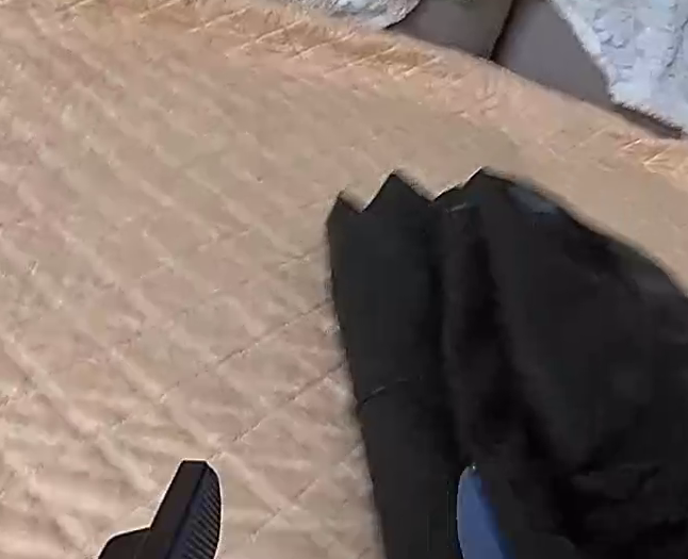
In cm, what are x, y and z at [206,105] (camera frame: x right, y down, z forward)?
(-8.9, -11.3, 41.2)

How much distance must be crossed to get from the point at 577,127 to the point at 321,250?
39.4 cm

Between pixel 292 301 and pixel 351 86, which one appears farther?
pixel 351 86

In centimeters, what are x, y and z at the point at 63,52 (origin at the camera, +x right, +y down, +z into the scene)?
(-19.0, -15.6, 40.0)

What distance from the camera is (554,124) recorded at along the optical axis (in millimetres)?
600

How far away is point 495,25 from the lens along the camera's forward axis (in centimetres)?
60.1

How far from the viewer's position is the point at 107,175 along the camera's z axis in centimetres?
32.2

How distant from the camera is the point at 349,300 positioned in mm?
274

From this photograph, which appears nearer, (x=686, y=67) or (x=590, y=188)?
(x=590, y=188)

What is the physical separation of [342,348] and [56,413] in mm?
122

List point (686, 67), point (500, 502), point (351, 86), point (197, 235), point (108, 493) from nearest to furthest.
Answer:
1. point (500, 502)
2. point (108, 493)
3. point (197, 235)
4. point (351, 86)
5. point (686, 67)

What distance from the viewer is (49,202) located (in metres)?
0.29

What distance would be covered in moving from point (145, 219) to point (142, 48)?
20.4 cm

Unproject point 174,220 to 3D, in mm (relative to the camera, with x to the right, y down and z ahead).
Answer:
(-82, -29, 312)

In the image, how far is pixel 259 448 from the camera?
8.67 inches

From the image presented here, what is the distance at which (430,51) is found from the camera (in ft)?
1.81

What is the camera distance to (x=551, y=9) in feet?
1.99

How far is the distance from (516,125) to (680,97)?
218 millimetres

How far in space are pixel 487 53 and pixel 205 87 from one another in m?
0.32

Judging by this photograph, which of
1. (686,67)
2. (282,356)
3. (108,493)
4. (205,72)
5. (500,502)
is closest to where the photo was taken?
(500,502)

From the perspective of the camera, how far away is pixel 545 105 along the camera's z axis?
23.62 inches

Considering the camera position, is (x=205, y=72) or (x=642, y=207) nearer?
(x=205, y=72)

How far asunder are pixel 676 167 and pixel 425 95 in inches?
11.89
